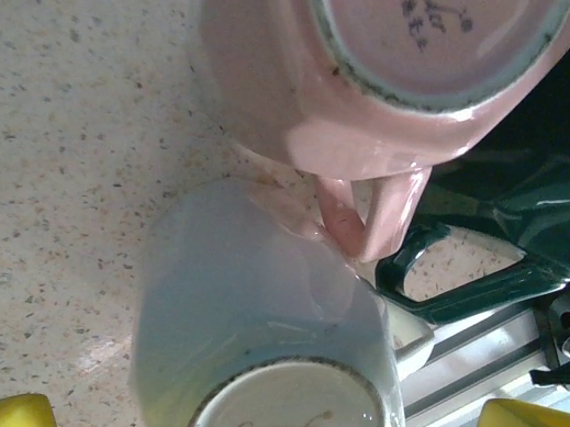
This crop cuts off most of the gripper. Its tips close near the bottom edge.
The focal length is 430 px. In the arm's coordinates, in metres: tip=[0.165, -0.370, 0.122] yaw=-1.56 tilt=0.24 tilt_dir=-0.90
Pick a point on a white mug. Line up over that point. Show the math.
White mug: pixel (258, 362)
Where the gripper would land: (263, 419)
Error right in the picture ~ -0.002 m
Error up in the picture ~ 0.016 m
Picture right, in the arm's axes = (cos(yaw), sin(yaw)) = (cos(-1.56), sin(-1.56)) = (0.011, -1.000)
Picture up, in the arm's axes = (-sin(yaw), cos(yaw)) = (1.000, 0.011)
Move = error right * picture right + error up * picture up = -0.002 * (0.011, -1.000) + 0.016 * (1.000, 0.011) = (0.016, 0.002) m
Target = tip + move = (0.165, -0.370) + (0.016, 0.002) = (0.181, -0.368) m
Length of the move = sqrt(0.016**2 + 0.002**2) = 0.016 m
Lined up before the move (within 0.02 m)? 0.016 < 0.02, so yes
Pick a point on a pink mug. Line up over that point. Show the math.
Pink mug: pixel (357, 77)
Where the gripper would land: (263, 419)
Error right in the picture ~ 0.015 m
Error up in the picture ~ 0.069 m
Picture right, in the arm's axes = (cos(yaw), sin(yaw)) = (cos(-1.56), sin(-1.56)) = (0.011, -1.000)
Picture up, in the arm's axes = (-sin(yaw), cos(yaw)) = (1.000, 0.011)
Move = error right * picture right + error up * picture up = 0.015 * (0.011, -1.000) + 0.069 * (1.000, 0.011) = (0.069, -0.014) m
Target = tip + move = (0.165, -0.370) + (0.069, -0.014) = (0.234, -0.384) m
Length of the move = sqrt(0.069**2 + (-0.014)**2) = 0.070 m
Lined up before the move (within 0.02 m)? 0.070 >= 0.02, so no
